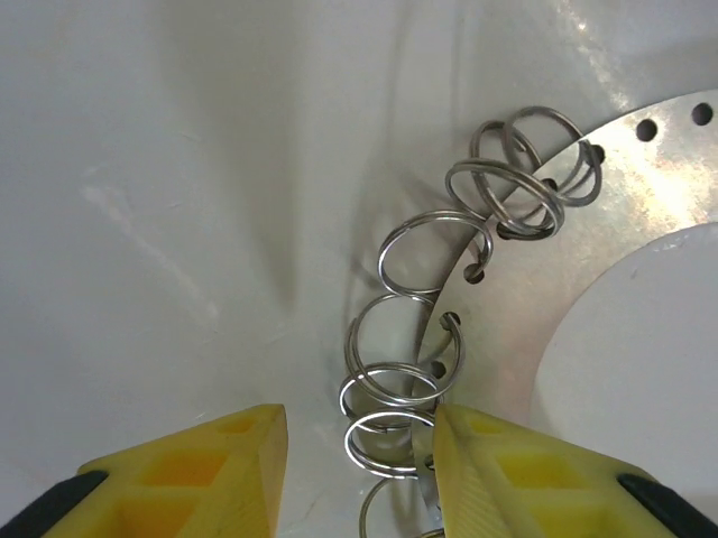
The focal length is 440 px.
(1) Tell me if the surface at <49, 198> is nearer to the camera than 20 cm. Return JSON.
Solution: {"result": true}
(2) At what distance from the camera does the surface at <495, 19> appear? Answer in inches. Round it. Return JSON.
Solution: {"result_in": 3}
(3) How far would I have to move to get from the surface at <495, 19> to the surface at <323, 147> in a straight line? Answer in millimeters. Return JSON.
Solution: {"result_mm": 42}
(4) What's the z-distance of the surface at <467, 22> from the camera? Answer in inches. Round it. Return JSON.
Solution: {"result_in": 3}
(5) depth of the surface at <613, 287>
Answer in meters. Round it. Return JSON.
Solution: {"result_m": 0.10}
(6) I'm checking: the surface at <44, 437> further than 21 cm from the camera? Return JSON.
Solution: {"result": false}
